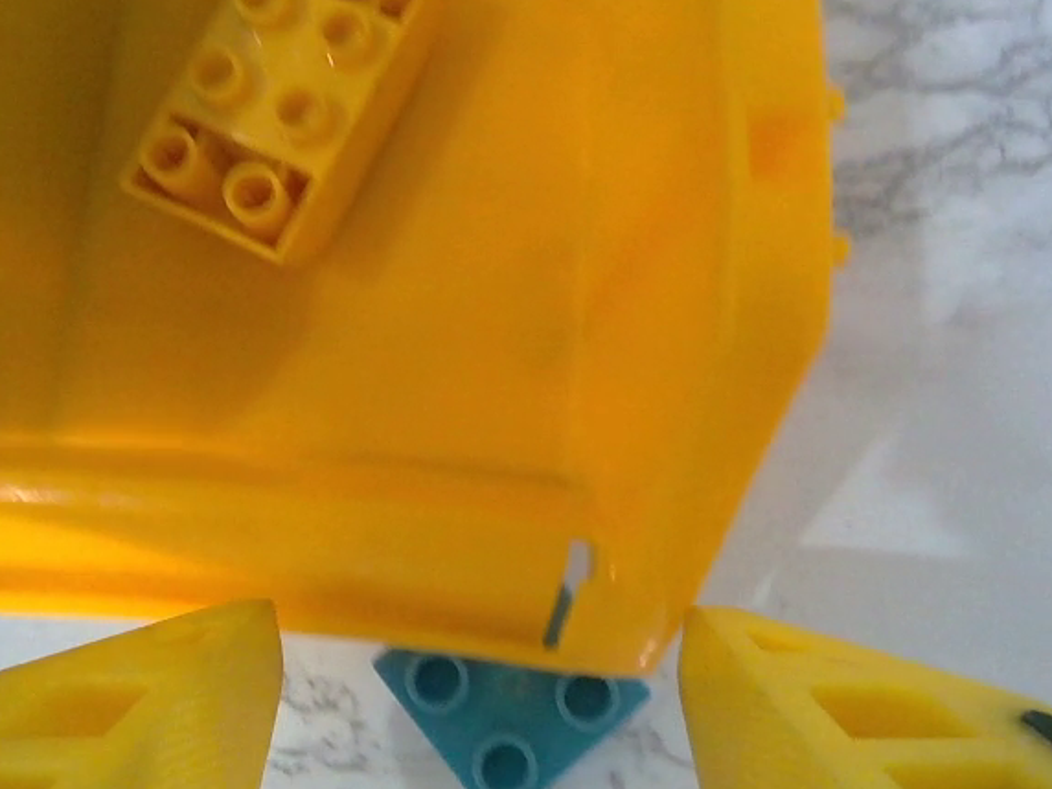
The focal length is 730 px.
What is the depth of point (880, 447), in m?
0.135
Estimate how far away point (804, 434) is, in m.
0.135
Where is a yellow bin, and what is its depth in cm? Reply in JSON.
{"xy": [473, 433], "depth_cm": 13.4}
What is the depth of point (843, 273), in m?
0.140
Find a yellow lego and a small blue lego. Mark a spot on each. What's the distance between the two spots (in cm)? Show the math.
Yellow lego: at (262, 144), depth ≈ 12.6 cm
Small blue lego: at (510, 727), depth ≈ 11.6 cm
Difference across the image ≈ 10.6 cm
Depth difference = 12.6 − 11.6 = 1.0 cm
Straight-line distance = √(difference across the image² + depth difference²) = √(10.6² + 1.0²) = 10.6 cm
